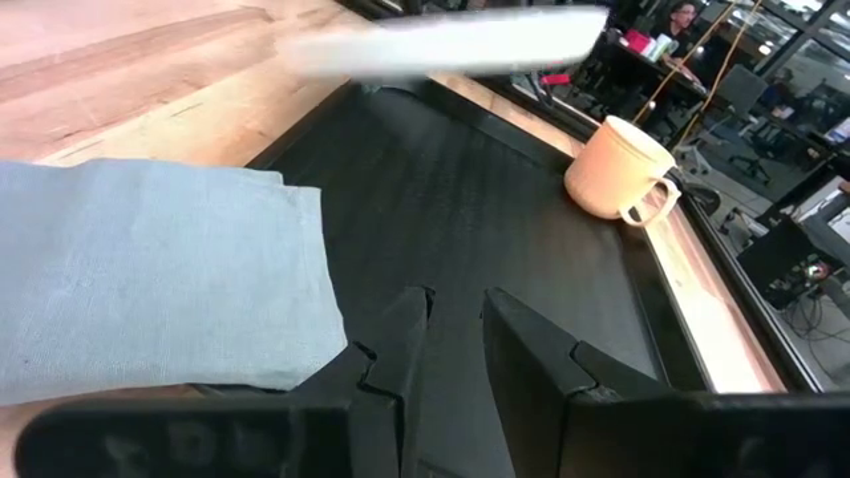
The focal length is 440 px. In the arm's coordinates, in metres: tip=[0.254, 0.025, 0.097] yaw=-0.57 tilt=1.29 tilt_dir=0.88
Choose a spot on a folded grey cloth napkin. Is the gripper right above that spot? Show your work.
Folded grey cloth napkin: pixel (146, 272)
Spot straight below the gripper: below the image
Offset right in the image ≈ -0.102 m
Offset up in the image ≈ 0.062 m
Image right, in the arm's axes = (cos(yaw), sin(yaw)) = (cos(-0.57), sin(-0.57)) = (0.842, -0.540)
Image up, in the arm's axes = (-sin(yaw), cos(yaw)) = (0.540, 0.842)
Move = offset right × image right + offset up × image up = -0.102 × (0.842, -0.540) + 0.062 × (0.540, 0.842) = (-0.052, 0.107) m
Target = tip + move = (0.254, 0.025) + (-0.052, 0.107) = (0.202, 0.132) m
Distance to move = √((-0.052)² + 0.107²) = 0.119 m
Lined up (within 0.02 m)? 0.119 ≥ 0.02, so no
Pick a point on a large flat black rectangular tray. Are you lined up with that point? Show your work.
Large flat black rectangular tray: pixel (465, 199)
Spot straight below the gripper: below the image
Offset right in the image ≈ 0.075 m
Offset up in the image ≈ 0.249 m
Image right, in the arm's axes = (cos(yaw), sin(yaw)) = (cos(-0.57), sin(-0.57)) = (0.842, -0.540)
Image up, in the arm's axes = (-sin(yaw), cos(yaw)) = (0.540, 0.842)
Move = offset right × image right + offset up × image up = 0.075 × (0.842, -0.540) + 0.249 × (0.540, 0.842) = (0.198, 0.169) m
Target = tip + move = (0.254, 0.025) + (0.198, 0.169) = (0.452, 0.194) m
Distance to move = √(0.198² + 0.169²) = 0.260 m
Lined up (within 0.02 m)? 0.260 ≥ 0.02, so no
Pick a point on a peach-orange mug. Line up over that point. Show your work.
Peach-orange mug: pixel (618, 170)
Spot straight below the gripper: below the image
Offset right in the image ≈ 0.228 m
Offset up in the image ≈ 0.319 m
Image right, in the arm's axes = (cos(yaw), sin(yaw)) = (cos(-0.57), sin(-0.57)) = (0.842, -0.540)
Image up, in the arm's axes = (-sin(yaw), cos(yaw)) = (0.540, 0.842)
Move = offset right × image right + offset up × image up = 0.228 × (0.842, -0.540) + 0.319 × (0.540, 0.842) = (0.364, 0.145) m
Target = tip + move = (0.254, 0.025) + (0.364, 0.145) = (0.618, 0.170) m
Distance to move = √(0.364² + 0.145²) = 0.392 m
Lined up before the move (within 0.02 m)? 0.392 ≥ 0.02, so no
